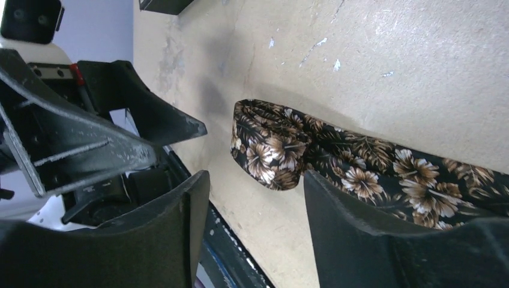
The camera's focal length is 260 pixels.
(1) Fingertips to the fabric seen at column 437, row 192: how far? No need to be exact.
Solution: Distance is 0.10 m.
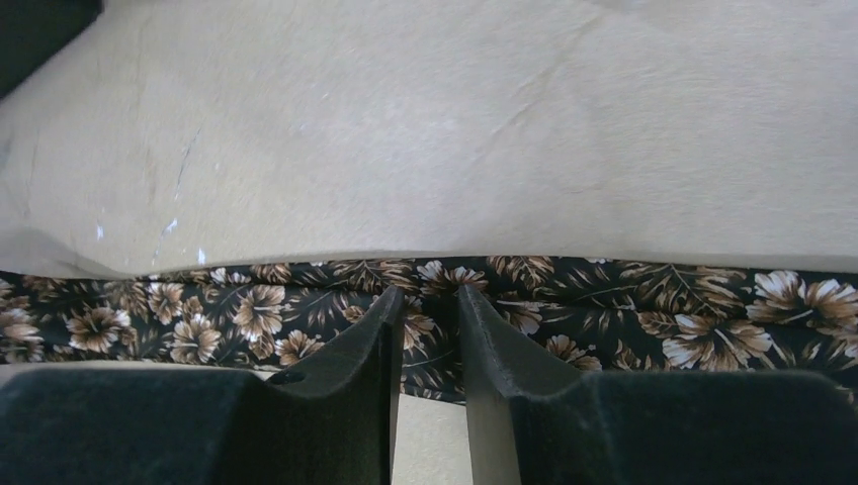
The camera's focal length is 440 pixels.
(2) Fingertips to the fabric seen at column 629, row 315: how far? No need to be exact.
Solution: Distance is 0.06 m.
